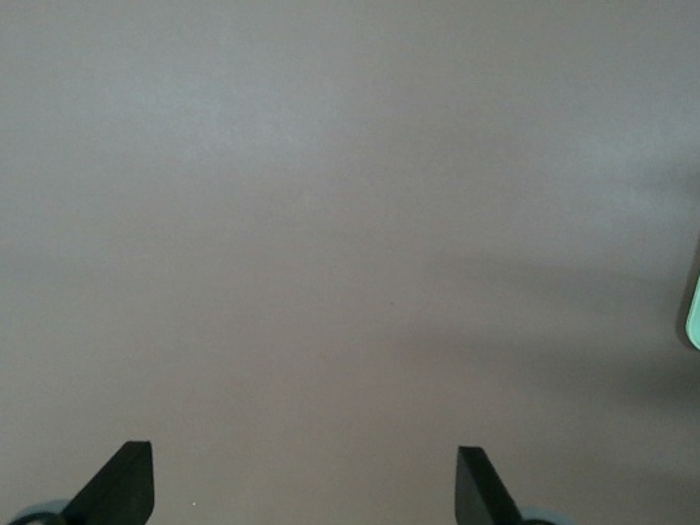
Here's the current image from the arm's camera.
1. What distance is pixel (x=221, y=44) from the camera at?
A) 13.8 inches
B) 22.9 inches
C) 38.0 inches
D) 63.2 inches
B
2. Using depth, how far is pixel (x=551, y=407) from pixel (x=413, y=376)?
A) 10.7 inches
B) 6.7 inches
B
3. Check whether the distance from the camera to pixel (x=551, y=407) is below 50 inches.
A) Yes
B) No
A
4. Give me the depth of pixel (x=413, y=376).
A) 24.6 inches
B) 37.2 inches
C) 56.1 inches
A
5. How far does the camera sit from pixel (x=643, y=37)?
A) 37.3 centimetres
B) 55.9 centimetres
B
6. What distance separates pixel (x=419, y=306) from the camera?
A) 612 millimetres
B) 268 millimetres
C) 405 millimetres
A
